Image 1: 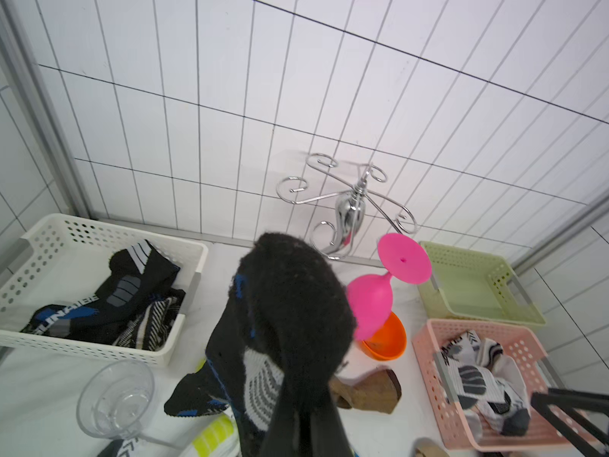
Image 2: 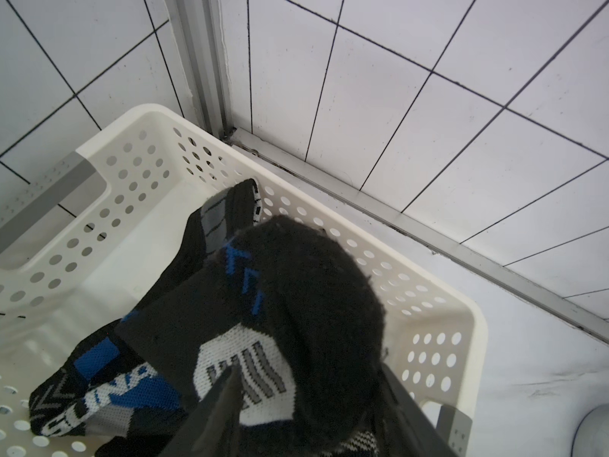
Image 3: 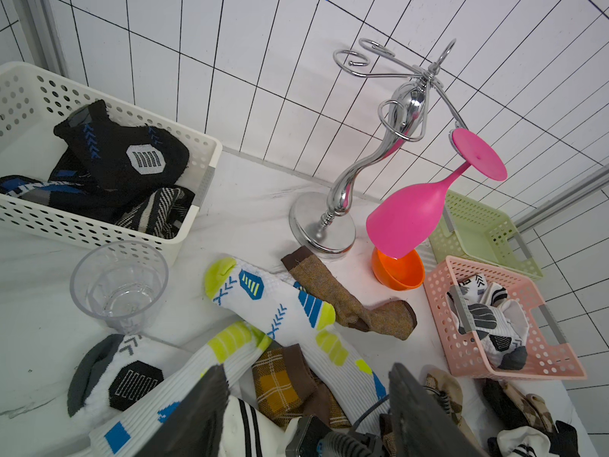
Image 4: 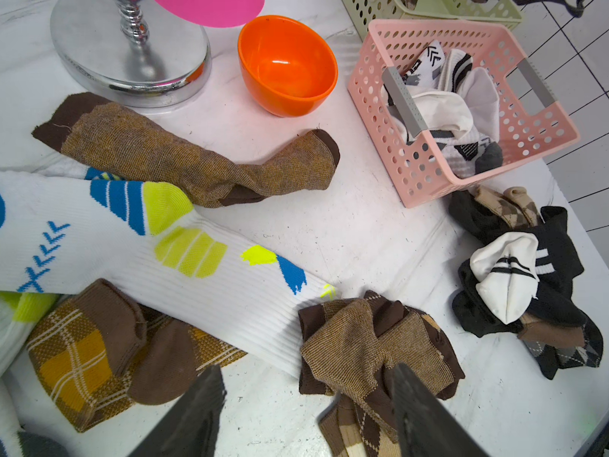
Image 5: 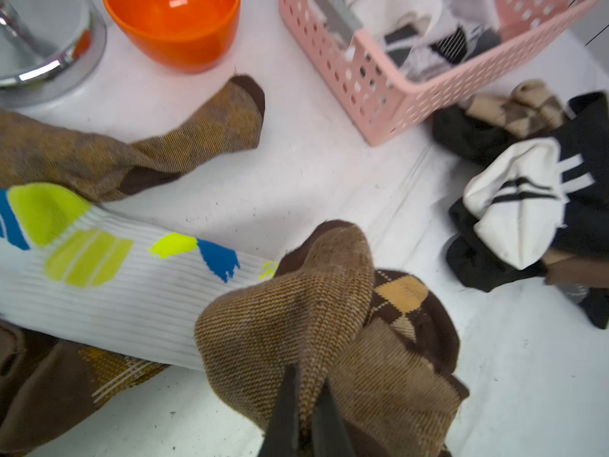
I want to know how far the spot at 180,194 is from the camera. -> approx. 21.7 cm
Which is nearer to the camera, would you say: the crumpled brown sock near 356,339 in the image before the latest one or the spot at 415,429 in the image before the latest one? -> the spot at 415,429 in the image before the latest one
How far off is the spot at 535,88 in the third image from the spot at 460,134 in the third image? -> approx. 37.4 cm
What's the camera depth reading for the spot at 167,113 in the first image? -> approx. 46.4 cm
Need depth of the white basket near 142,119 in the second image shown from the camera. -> approx. 19.7 cm
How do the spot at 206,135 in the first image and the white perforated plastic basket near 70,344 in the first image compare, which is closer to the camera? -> the white perforated plastic basket near 70,344 in the first image
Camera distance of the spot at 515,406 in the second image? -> approx. 23.7 cm
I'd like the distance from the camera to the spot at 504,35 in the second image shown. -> approx. 16.4 cm
